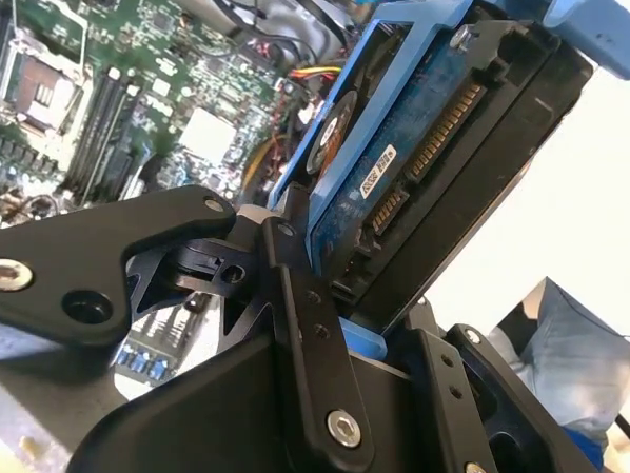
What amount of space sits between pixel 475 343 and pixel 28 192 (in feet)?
1.682

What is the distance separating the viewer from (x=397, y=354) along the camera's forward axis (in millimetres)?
103

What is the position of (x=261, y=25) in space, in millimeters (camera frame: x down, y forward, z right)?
(-201, 400, -51)

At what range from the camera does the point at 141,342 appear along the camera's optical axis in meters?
0.429

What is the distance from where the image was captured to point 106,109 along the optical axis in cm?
42.5

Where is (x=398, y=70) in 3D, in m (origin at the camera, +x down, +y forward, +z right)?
(-0.048, 0.119, 0.024)

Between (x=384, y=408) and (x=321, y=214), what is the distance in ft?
0.214

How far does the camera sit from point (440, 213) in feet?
0.315

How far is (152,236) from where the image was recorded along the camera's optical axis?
0.271 feet

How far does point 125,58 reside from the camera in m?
0.406

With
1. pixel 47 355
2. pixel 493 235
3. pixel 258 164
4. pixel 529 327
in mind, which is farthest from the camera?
pixel 529 327

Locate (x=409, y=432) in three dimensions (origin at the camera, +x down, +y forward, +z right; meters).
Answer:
(0.038, 0.079, 0.018)

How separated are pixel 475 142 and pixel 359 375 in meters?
0.056

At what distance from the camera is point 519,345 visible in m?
1.006

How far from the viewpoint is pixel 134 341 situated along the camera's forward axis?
0.426m

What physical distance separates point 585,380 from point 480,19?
1.027 meters

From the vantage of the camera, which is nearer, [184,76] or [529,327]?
[184,76]

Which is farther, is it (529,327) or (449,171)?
(529,327)

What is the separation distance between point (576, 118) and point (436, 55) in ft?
1.439

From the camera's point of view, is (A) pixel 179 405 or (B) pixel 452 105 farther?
(B) pixel 452 105

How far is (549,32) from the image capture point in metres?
0.080

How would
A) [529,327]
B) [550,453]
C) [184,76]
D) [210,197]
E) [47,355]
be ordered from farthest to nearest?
[529,327]
[184,76]
[210,197]
[550,453]
[47,355]

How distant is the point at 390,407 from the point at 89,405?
0.054m
